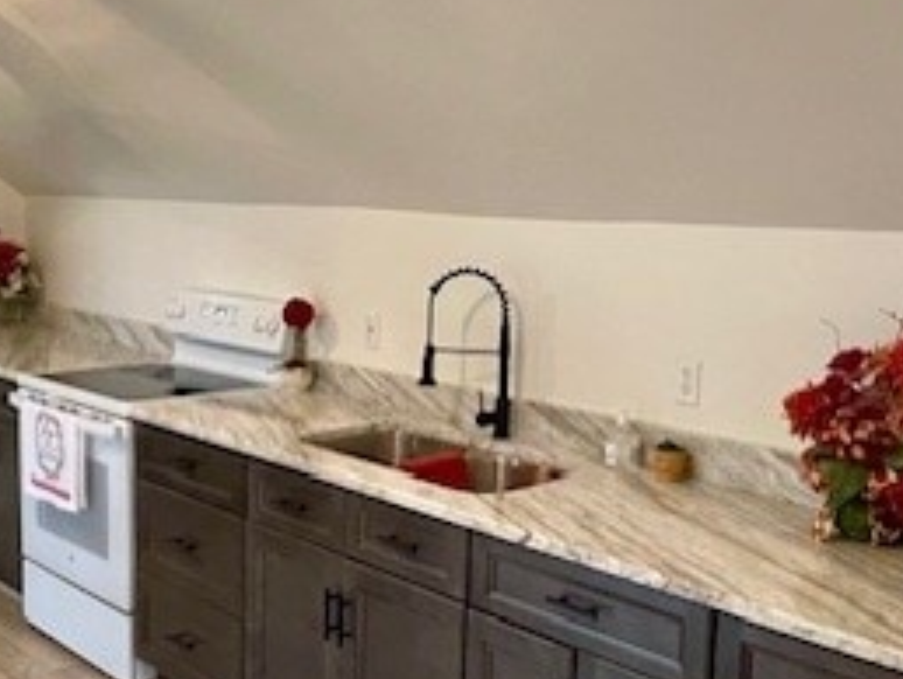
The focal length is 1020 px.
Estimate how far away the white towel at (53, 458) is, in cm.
327.4
